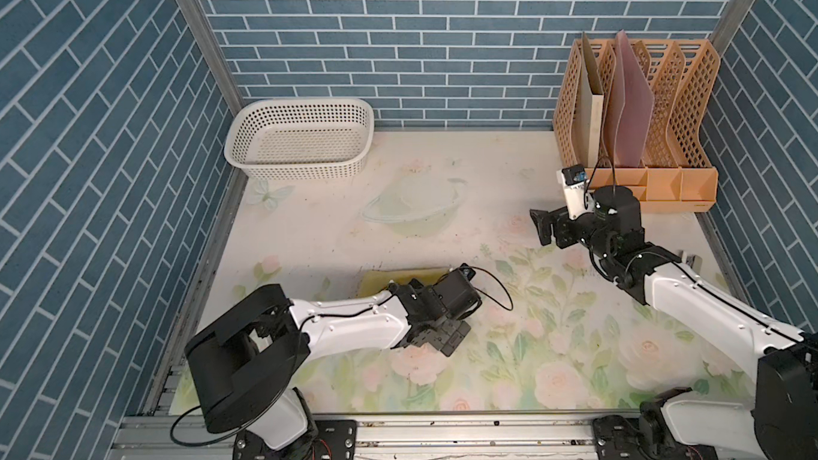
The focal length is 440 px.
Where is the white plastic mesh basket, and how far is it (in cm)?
(274, 140), 120.5 cm
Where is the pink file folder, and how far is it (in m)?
(629, 99), 0.937 m
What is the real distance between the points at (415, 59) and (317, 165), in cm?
35.3
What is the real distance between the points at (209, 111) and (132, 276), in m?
0.429
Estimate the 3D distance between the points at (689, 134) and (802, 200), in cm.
34.6
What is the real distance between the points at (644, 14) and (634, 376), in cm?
76.9
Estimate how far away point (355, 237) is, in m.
1.010
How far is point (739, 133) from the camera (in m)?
0.993
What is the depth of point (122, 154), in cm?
77.4
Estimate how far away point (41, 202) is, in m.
0.614
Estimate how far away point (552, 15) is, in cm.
100.4
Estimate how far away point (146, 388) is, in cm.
84.2
